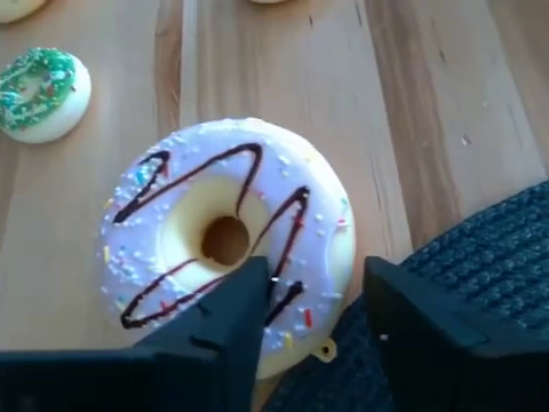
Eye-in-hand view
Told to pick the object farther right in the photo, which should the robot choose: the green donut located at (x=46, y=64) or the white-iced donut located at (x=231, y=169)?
The white-iced donut
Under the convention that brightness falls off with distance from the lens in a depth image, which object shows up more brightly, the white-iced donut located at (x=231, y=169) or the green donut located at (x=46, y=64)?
The white-iced donut
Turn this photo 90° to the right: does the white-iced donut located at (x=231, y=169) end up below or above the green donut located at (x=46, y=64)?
Below
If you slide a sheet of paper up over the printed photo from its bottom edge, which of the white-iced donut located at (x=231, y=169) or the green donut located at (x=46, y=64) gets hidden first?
The white-iced donut
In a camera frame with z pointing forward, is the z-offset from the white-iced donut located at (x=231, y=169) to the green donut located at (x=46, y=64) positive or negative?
Positive
